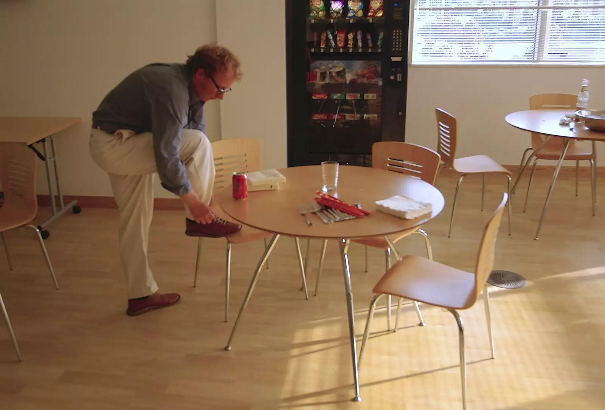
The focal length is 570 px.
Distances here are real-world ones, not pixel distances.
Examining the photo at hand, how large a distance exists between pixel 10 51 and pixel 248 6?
5.82 ft

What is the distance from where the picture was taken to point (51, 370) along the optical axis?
241 centimetres

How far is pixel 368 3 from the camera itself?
431cm

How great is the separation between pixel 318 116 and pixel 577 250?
2176 mm

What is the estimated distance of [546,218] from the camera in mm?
4035

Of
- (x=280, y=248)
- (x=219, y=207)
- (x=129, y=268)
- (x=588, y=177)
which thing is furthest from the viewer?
(x=588, y=177)

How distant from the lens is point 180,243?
3.70 metres

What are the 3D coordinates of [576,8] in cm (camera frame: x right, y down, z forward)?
(235, -168, 486)

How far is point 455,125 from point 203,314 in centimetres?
185

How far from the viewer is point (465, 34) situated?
5.03 meters

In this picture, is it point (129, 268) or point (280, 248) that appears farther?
point (280, 248)

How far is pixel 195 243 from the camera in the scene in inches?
145

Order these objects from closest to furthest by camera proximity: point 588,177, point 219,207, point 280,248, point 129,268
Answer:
point 219,207 → point 129,268 → point 280,248 → point 588,177

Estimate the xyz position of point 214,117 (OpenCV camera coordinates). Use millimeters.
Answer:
(-644, -645, 4172)

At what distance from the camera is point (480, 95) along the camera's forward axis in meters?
5.04

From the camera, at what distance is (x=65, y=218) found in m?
4.16

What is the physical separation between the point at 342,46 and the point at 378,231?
2.75 m

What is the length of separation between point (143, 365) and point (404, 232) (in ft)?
4.14

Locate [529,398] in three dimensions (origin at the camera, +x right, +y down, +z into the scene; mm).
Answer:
(877, 748, 2188)

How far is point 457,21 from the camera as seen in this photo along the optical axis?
501 cm

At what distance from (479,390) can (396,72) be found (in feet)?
8.97

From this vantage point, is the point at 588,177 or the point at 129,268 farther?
the point at 588,177
